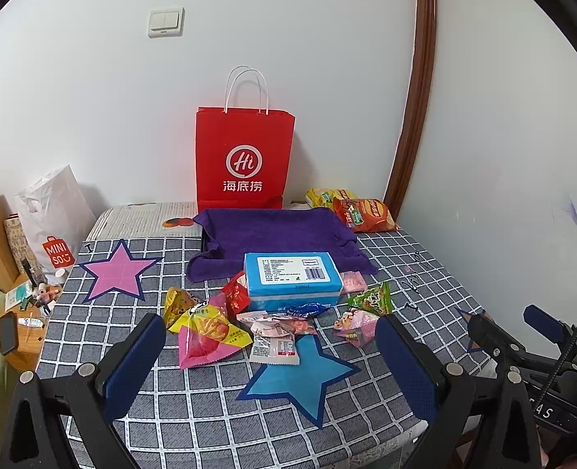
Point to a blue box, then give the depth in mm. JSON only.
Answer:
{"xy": [291, 276], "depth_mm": 394}

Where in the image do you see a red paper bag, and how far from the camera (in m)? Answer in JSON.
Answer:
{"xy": [244, 156], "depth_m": 0.555}

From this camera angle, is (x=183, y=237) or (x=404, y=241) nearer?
(x=183, y=237)

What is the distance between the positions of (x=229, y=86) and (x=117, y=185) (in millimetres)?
415

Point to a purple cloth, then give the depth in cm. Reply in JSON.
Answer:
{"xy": [275, 229], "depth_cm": 60.8}

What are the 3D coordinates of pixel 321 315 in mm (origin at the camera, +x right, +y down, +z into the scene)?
(58, 137, 406)

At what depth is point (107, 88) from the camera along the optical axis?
0.43m

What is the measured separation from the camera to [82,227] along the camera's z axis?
1.612 ft

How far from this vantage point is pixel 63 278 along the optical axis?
1.531 ft

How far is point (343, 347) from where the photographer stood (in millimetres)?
347

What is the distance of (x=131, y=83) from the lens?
1.485 ft

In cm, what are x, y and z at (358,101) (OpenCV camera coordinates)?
(22.3, -41.4, 67.9)

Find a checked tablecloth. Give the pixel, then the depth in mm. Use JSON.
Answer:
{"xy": [202, 417], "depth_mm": 223}

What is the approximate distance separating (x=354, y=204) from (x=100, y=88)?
2.496ft

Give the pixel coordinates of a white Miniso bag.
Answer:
(53, 221)

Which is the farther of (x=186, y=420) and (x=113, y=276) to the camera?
(x=113, y=276)

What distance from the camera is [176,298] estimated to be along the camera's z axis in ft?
1.04

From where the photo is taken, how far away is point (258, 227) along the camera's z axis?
1.976ft

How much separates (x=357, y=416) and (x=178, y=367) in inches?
9.62

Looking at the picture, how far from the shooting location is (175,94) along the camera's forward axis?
1.692ft

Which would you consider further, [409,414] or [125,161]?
[125,161]

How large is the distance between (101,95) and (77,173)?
0.24 meters
